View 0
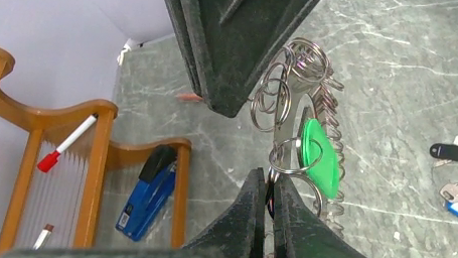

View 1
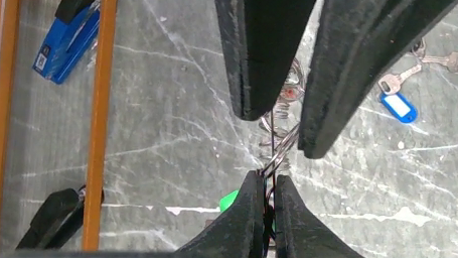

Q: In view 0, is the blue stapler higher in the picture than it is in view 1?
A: no
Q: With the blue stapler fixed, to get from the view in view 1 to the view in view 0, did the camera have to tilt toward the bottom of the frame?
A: no
